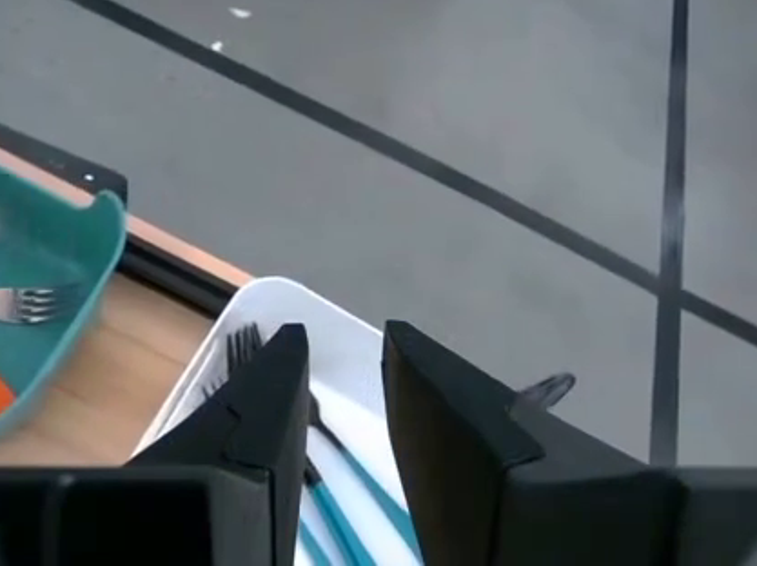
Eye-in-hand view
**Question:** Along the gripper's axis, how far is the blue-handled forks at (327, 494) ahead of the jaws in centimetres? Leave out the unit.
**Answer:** 16.1

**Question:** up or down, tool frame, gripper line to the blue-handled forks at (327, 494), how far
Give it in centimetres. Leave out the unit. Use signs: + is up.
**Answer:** -19.1

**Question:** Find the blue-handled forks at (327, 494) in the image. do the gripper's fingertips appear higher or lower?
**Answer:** higher

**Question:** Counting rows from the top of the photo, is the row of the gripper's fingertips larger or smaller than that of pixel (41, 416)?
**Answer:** smaller

